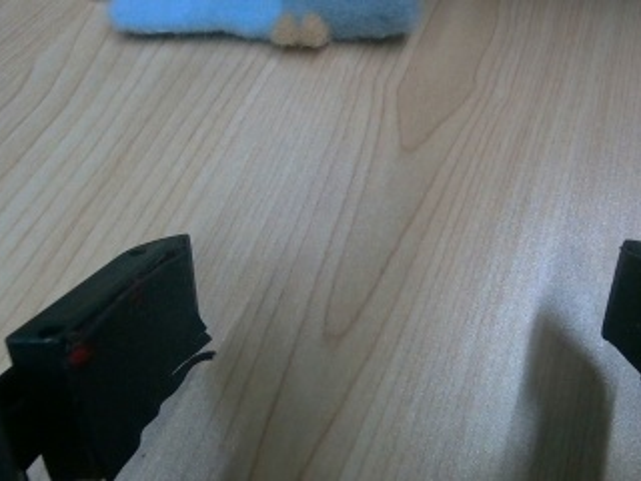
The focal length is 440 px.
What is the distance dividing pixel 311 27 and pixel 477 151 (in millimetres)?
67

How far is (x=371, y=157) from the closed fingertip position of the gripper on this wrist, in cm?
3.5

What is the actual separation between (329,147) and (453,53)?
0.181ft

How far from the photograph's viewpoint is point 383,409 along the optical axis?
3.81 inches

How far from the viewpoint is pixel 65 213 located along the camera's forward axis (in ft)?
0.422

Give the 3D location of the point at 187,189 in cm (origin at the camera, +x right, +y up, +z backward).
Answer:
(-3.8, 1.5, -12.8)

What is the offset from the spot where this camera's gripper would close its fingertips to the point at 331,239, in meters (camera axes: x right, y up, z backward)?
(-0.017, 0.008, -0.004)

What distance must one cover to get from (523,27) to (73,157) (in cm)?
15.2

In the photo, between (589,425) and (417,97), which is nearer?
(589,425)

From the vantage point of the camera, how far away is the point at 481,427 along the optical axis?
0.092 metres

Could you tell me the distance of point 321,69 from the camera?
14.3 cm

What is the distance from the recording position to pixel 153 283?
77mm

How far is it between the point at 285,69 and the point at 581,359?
121mm

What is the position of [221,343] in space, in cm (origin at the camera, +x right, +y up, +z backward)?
(-2.4, -2.5, -10.7)

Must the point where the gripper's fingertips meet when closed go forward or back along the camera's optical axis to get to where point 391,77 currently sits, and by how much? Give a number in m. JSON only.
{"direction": "forward", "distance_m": 0.026}

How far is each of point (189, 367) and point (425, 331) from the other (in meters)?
0.057

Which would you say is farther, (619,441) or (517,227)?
(517,227)

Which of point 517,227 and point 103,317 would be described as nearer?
point 103,317

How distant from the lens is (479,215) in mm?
114

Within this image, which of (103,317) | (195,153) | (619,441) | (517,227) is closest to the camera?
(103,317)

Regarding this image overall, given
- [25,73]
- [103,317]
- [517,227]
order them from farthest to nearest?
[25,73]
[517,227]
[103,317]

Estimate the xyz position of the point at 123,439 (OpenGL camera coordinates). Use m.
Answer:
(-0.031, -0.031, -0.071)

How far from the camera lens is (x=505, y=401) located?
3.71 inches

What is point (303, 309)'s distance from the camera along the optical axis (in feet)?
0.357

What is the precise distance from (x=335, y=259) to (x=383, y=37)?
0.081m

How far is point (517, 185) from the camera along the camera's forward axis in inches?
4.61

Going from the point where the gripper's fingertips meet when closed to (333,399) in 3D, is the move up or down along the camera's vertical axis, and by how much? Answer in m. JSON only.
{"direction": "down", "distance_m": 0.029}
